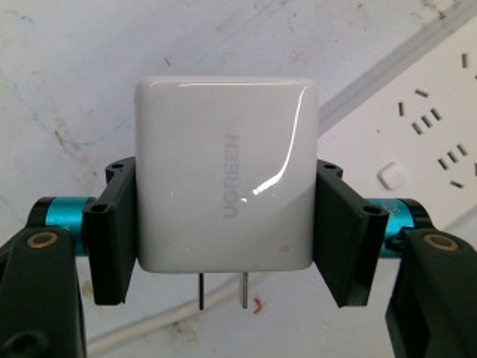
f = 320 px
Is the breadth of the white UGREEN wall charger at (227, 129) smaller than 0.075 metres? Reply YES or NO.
YES
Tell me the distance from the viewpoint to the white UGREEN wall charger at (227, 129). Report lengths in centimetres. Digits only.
8.5
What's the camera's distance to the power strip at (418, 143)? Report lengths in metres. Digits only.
0.180
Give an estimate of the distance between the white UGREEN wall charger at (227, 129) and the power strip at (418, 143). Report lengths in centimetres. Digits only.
15.1
